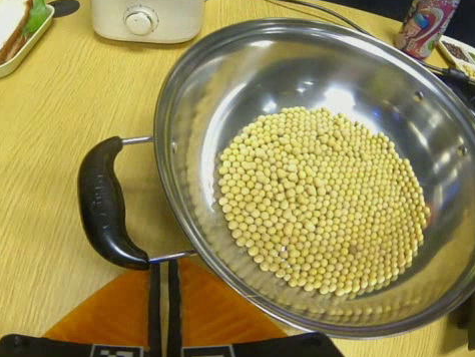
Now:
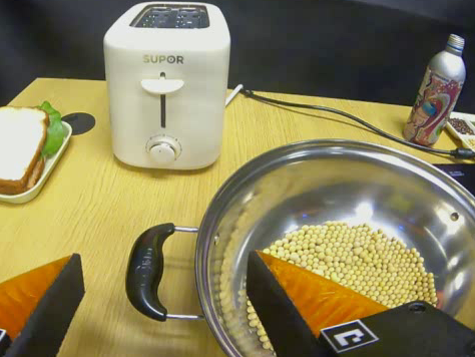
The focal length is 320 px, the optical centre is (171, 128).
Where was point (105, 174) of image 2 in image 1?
[83, 49]
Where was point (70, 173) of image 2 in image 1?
[49, 50]
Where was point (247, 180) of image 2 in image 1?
[217, 41]
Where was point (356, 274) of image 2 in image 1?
[330, 165]
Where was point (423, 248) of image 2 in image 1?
[403, 141]
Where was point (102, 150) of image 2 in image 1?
[83, 29]
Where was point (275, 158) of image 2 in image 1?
[248, 27]
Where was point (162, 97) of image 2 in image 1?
out of view
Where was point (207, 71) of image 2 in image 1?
out of view
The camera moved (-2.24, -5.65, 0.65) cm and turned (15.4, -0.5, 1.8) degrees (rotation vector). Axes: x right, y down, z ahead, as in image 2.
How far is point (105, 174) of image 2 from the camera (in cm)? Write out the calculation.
Same point in image 1: (83, 49)
Lens distortion: too large to triangulate
Estimated depth ≈ 32.8 cm
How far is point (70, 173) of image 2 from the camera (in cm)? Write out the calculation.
Same point in image 1: (49, 50)
Lens distortion: too large to triangulate
Estimated depth ≈ 32.6 cm
